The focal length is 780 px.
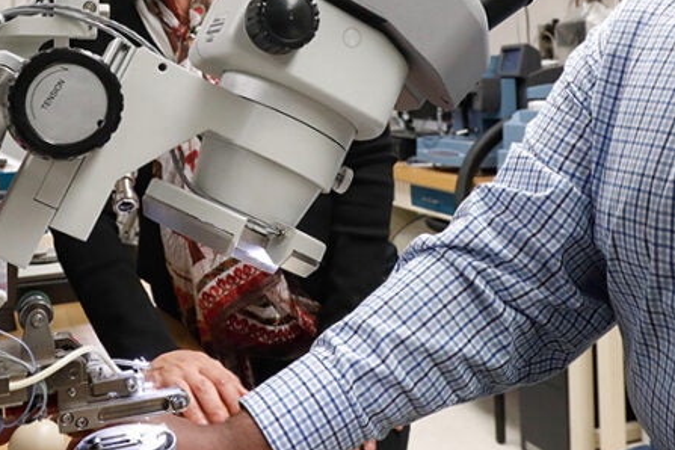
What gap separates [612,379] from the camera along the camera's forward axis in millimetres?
2275

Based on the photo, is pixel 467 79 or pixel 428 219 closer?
pixel 467 79

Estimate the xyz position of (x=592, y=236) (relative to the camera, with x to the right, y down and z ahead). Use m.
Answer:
(0.31, 0.01, 1.01)

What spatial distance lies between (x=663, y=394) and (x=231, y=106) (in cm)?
61

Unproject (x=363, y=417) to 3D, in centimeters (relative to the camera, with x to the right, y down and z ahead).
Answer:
(2, 20, 86)

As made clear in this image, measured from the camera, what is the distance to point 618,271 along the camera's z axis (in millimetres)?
954

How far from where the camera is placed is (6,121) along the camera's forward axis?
51 centimetres

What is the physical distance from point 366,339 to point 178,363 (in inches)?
8.2

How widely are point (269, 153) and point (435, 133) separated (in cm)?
309

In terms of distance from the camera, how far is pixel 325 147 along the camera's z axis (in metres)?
0.55

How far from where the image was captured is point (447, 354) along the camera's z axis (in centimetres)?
92

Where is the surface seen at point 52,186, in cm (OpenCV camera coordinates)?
(-21, -3, 55)

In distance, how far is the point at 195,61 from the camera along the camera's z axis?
555mm

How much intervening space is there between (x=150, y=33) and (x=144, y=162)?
56 cm

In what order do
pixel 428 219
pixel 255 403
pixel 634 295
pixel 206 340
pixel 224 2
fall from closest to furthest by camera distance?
pixel 224 2 < pixel 255 403 < pixel 634 295 < pixel 206 340 < pixel 428 219

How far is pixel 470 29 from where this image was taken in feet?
1.75

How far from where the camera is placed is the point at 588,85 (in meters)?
1.04

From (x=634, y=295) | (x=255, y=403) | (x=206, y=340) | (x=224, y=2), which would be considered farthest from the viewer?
(x=206, y=340)

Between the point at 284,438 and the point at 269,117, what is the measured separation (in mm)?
386

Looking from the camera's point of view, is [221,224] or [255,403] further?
[255,403]

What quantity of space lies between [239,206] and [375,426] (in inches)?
16.2

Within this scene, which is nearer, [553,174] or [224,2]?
[224,2]

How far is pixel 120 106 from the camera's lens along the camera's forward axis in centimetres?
51
